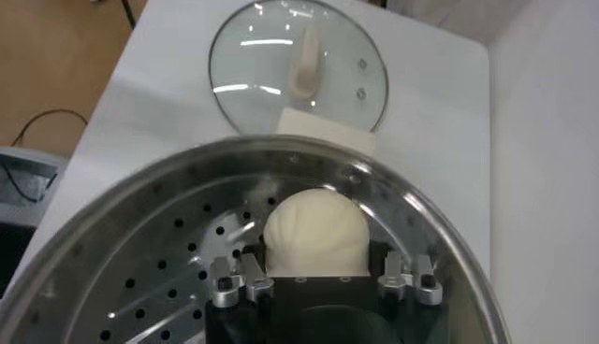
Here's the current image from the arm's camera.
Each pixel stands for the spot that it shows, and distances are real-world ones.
Between point (82, 128) and point (403, 195), the distance is 1136 millimeters.
The distance of point (36, 27) from point (518, 126) is about 1493 millimeters.
Comparing point (518, 126) and point (403, 195), the more distant object is point (518, 126).
Point (82, 128) has a depth from the camera of 1008 millimeters.
The z-distance from the camera to point (194, 113) is 436 millimeters.
A straight line from point (87, 219) to point (125, 78) would be 330 millimeters long.
The extra depth of point (36, 27) over point (87, 219) is 914 millimeters.
